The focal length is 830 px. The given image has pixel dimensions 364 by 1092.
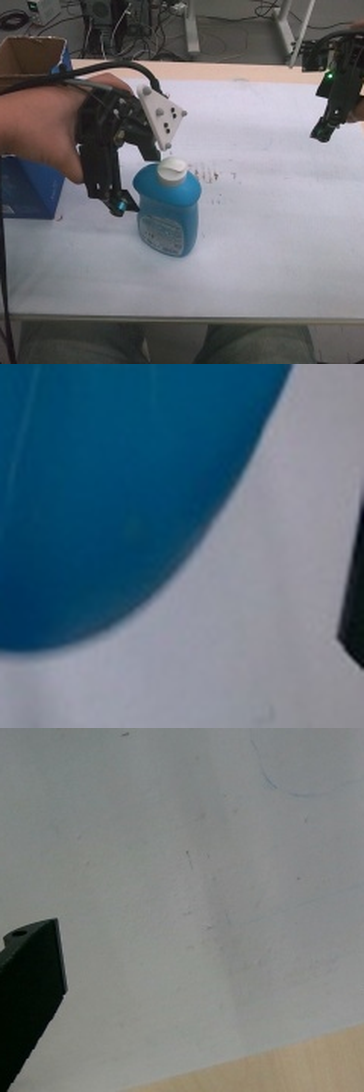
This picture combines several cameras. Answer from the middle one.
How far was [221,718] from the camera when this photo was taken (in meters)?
0.26

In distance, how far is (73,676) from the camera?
242 millimetres

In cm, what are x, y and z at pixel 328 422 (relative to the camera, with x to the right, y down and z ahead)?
(4.0, -3.6, 25.6)

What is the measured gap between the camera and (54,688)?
241mm

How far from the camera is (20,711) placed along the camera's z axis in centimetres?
23.8

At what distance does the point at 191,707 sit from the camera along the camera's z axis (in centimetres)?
25.2

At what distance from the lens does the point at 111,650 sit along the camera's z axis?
244 mm

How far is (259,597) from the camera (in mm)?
255

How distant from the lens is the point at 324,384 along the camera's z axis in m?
0.26

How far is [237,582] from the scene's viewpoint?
9.95 inches
